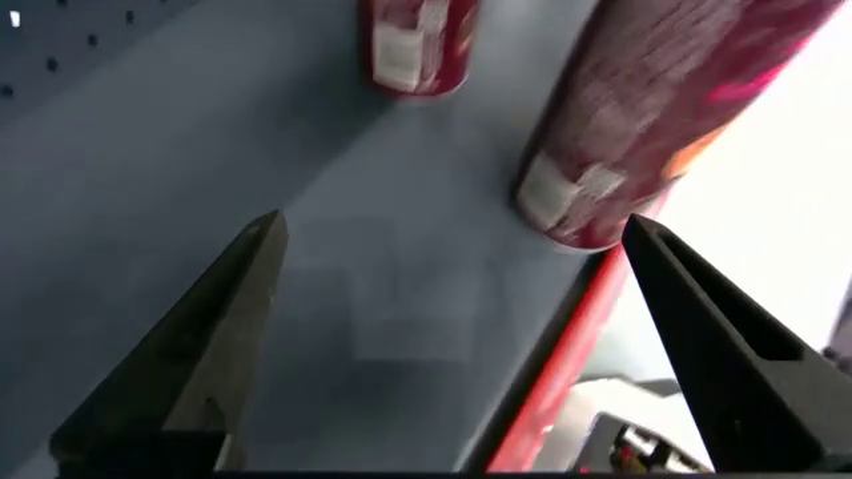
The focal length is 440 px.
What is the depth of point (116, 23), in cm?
24.0
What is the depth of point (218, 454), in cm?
6.2
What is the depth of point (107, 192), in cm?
21.7
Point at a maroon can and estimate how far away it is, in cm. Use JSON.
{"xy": [418, 31], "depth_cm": 21.5}
